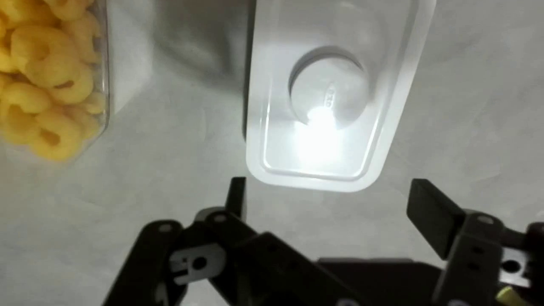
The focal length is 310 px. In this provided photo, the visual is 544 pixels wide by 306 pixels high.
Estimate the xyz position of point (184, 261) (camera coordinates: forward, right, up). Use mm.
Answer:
(109, -31, -37)

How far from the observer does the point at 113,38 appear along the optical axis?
23.0 cm

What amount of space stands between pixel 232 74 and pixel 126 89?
8.5cm

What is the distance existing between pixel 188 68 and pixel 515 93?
266mm

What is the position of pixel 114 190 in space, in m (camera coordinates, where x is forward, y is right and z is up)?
(0.293, -0.149, -0.034)

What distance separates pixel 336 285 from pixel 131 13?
228 mm

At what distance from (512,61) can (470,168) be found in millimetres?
99

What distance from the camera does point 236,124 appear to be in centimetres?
26.6

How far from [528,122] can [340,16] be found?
19.5cm

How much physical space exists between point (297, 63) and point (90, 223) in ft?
0.83

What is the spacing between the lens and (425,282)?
0.286ft

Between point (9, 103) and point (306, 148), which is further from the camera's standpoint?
point (306, 148)

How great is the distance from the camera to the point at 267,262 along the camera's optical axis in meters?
0.09

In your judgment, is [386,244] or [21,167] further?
[386,244]

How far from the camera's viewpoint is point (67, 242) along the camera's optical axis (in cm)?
32.0

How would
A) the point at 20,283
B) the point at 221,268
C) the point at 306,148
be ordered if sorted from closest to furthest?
the point at 221,268
the point at 306,148
the point at 20,283

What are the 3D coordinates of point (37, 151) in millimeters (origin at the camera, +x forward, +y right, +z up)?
(209, -158, 2)

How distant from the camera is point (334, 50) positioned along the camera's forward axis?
234 millimetres

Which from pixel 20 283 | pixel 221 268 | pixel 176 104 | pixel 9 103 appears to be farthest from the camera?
pixel 20 283

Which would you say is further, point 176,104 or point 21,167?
point 21,167

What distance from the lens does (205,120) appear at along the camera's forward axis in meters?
0.26

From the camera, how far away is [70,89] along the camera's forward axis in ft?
0.68

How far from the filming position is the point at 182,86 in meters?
0.25
